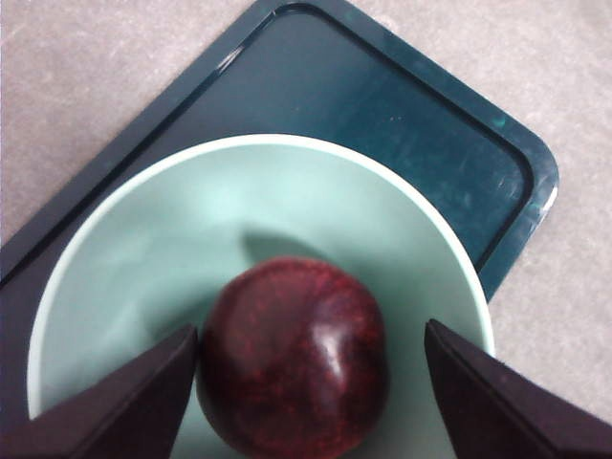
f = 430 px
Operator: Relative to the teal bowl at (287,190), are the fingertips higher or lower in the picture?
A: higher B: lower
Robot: B
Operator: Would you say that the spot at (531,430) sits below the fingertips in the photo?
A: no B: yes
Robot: B
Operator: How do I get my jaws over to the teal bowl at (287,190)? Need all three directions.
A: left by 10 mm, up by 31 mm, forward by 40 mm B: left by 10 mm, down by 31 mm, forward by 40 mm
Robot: A
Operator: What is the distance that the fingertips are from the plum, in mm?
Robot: 19 mm
